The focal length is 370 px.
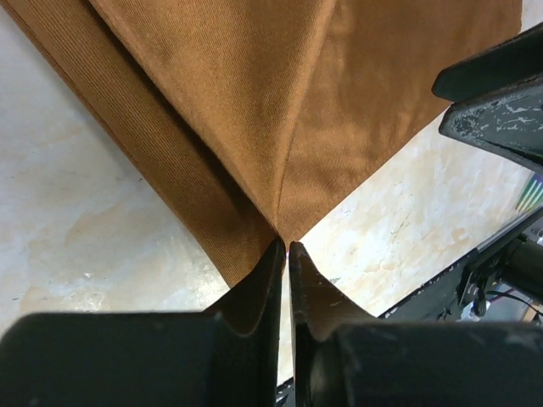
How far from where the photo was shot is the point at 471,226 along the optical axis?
1.158ft

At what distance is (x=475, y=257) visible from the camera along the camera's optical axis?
39.5 cm

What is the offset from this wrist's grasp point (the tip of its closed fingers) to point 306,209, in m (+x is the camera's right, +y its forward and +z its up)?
(0.012, 0.037, 0.016)

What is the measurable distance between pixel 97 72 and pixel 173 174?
40mm

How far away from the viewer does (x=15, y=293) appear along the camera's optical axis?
0.409 feet

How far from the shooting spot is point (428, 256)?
322mm

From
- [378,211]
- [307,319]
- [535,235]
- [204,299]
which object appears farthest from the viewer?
[535,235]

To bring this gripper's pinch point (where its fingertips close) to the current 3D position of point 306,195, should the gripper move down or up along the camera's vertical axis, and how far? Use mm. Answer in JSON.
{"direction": "up", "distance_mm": 23}

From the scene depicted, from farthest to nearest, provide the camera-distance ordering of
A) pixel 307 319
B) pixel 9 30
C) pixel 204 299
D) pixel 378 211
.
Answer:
pixel 378 211, pixel 204 299, pixel 9 30, pixel 307 319

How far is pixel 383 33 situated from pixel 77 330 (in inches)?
7.02

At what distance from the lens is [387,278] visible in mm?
290

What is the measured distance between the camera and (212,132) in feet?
0.436

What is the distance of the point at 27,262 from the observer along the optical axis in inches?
4.81

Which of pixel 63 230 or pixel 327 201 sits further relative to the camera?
pixel 327 201

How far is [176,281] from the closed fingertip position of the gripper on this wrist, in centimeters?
5.2

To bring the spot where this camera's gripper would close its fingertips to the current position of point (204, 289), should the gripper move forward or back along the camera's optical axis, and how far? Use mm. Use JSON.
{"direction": "forward", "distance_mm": 27}

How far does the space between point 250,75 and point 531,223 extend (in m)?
0.469

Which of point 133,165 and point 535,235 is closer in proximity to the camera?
point 133,165

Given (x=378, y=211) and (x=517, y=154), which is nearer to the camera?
(x=517, y=154)

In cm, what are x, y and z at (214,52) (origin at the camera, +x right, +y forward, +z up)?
(-1.9, 12.4, 5.1)

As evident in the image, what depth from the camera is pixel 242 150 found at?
14.3 cm

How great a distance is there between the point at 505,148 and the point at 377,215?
0.336 feet

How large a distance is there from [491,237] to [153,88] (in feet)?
1.359

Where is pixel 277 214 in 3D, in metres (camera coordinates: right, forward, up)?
(0.003, 0.172, -0.005)

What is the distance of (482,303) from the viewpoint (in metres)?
0.436

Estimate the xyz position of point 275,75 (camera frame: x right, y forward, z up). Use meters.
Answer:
(0.002, 0.140, 0.049)
